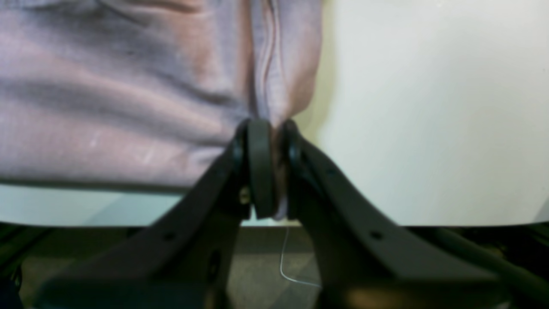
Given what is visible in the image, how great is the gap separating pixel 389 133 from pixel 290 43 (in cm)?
7.5

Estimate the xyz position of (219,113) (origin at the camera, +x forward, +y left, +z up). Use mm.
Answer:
(111, 26, 20)

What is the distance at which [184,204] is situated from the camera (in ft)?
0.223

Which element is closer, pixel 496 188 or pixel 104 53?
pixel 104 53

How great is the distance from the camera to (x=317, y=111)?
12.4 cm

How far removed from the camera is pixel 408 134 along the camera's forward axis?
0.446 ft

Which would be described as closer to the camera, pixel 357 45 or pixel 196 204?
pixel 196 204

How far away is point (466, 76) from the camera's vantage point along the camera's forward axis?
0.136 metres

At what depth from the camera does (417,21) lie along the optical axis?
0.125 m

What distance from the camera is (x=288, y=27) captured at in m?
0.103

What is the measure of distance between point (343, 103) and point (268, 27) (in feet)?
0.176

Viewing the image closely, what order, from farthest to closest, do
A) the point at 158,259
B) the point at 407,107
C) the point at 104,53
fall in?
the point at 407,107, the point at 104,53, the point at 158,259

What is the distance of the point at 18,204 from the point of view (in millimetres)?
121

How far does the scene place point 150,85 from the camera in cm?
10.9

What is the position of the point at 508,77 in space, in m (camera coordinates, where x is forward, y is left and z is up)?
(0.142, -0.142, 0.047)

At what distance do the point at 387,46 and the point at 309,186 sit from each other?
92mm

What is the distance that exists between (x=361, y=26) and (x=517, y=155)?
13.9 cm

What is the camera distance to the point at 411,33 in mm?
125

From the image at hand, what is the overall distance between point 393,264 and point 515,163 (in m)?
0.174

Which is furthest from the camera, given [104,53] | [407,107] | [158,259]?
[407,107]

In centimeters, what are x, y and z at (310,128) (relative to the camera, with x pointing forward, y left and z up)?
(12.5, -1.8, 1.4)
